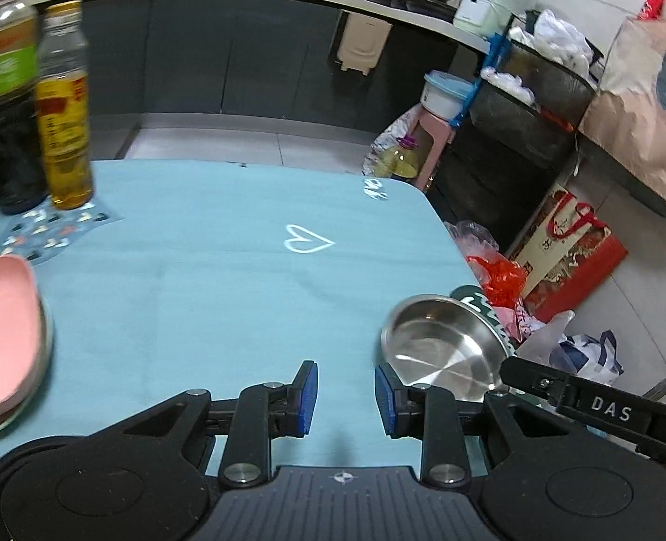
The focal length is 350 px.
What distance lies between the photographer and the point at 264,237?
34.0 cm

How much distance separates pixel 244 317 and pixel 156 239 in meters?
0.121

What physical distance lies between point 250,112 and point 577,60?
54.61 inches

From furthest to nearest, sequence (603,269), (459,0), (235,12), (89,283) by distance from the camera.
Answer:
(459,0), (235,12), (603,269), (89,283)

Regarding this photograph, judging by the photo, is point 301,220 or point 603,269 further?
point 603,269

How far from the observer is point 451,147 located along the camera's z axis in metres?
1.119

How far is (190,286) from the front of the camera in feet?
0.902

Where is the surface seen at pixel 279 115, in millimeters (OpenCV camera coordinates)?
(-261, -759, 1584)

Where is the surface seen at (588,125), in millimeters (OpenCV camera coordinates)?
(729, -433, 748)

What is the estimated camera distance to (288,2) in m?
1.170

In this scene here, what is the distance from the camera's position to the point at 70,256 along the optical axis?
0.847ft

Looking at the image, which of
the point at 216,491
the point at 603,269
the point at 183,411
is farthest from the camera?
the point at 603,269

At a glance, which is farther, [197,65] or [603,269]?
[197,65]

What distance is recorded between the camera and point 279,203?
1.269 feet

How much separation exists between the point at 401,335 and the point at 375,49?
142.8 cm

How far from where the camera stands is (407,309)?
288 millimetres

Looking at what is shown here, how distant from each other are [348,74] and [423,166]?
2.149 feet

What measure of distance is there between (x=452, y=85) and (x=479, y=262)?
24.94 inches

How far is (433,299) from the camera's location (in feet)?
0.986

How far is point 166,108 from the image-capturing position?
1.408 meters

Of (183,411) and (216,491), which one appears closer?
(216,491)

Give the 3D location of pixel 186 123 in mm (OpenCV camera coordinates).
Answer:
(-708, -720, 1492)

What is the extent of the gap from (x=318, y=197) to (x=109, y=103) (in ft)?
4.307
